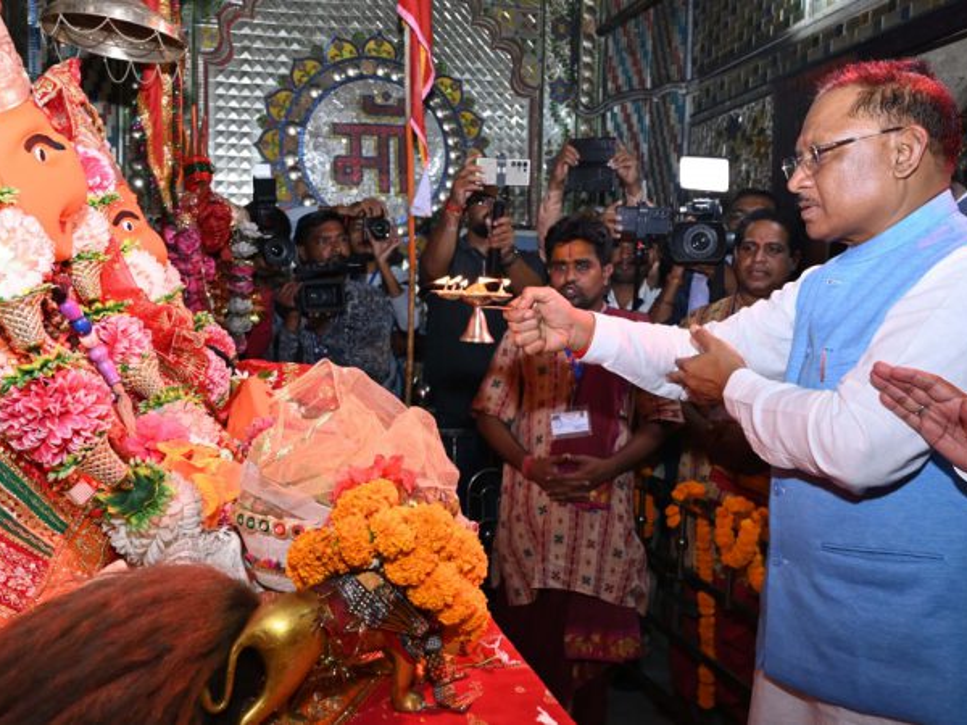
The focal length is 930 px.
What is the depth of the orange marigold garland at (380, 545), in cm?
155.3
